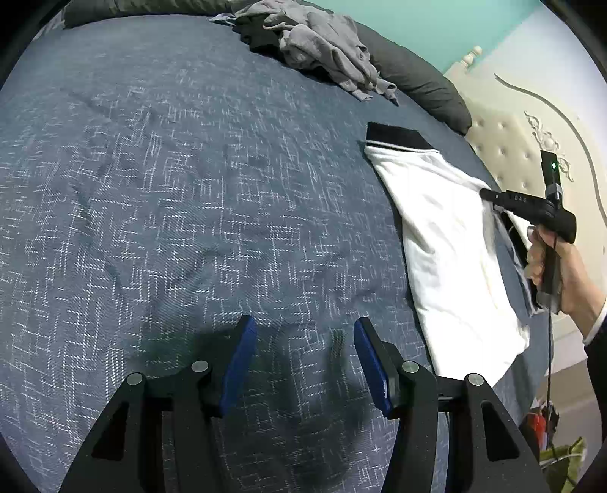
From the lens, the white garment at (x=448, y=243) is about 19cm away.
The depth of pixel (x=202, y=427) is 5cm.
Of the dark bolster at (x=417, y=80) and the blue bed cover at (x=171, y=190), the one with the larger depth is the dark bolster.
Measured point to point, the dark bolster at (x=417, y=80) and the blue bed cover at (x=171, y=190) are 97cm apart.
The camera sees pixel (x=356, y=313) at a depth of 15cm.
The depth of pixel (x=227, y=366) is 7cm.
The camera is separated from pixel (x=233, y=308) by 11cm.
